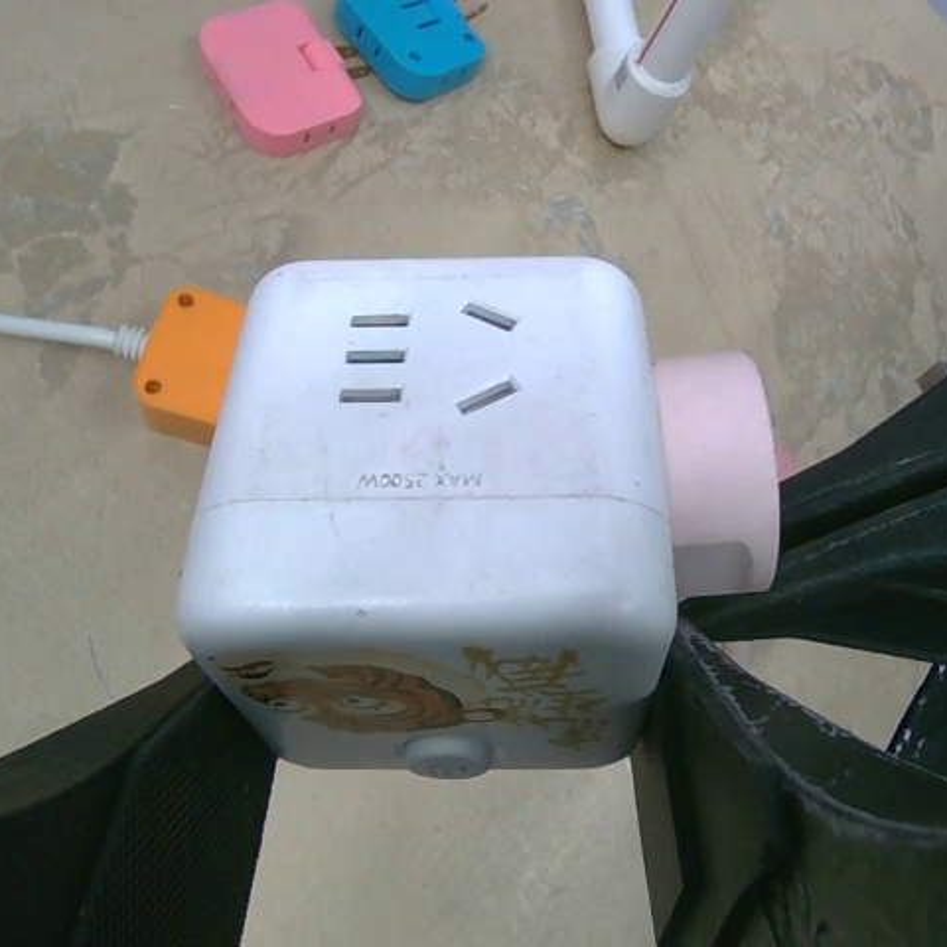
**Does the white cube adapter measure under 10 cm across? Return a boolean.**
true

**Given that the orange plastic power strip won't move, must the white cube adapter go left or right to reach it?**
left

**to bring the white cube adapter to the orange plastic power strip, closer to camera or farther from camera?**
farther

